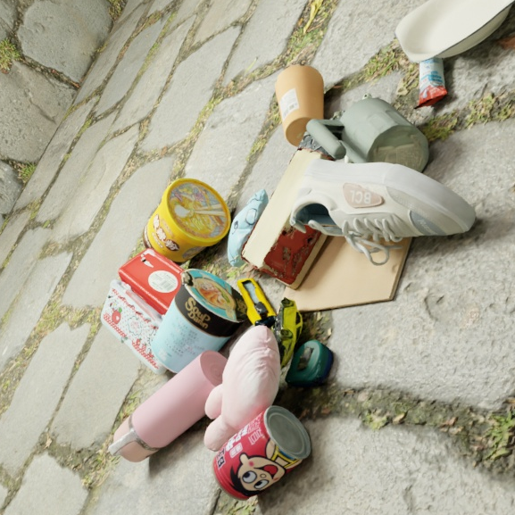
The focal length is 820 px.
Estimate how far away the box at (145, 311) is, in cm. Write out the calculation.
Edges: (156, 251), (137, 358)
Physical span: about 16.6 cm
Span in the image = sqrt((156 - 137)^2 + (358 - 251)^2) = 109 px
Depth = focal length * physical span / span in the image = 820 * 16.6 / 109 = 124.9 cm
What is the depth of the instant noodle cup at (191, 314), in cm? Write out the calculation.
Edges: (219, 277), (175, 373)
Physical span: about 14.5 cm
Span in the image = sqrt((219 - 175)^2 + (373 - 277)^2) = 106 px
Depth = focal length * physical span / span in the image = 820 * 14.5 / 106 = 112.2 cm
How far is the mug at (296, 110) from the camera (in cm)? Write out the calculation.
Edges: (289, 66), (297, 146)
Physical span: about 12.3 cm
Span in the image = sqrt((297 - 289)^2 + (146 - 66)^2) = 80 px
Depth = focal length * physical span / span in the image = 820 * 12.3 / 80 = 126.1 cm
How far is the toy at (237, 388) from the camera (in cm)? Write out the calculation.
Edges: (271, 328), (213, 451)
Physical span: about 15.7 cm
Span in the image = sqrt((271 - 213)^2 + (451 - 328)^2) = 136 px
Depth = focal length * physical span / span in the image = 820 * 15.7 / 136 = 94.7 cm
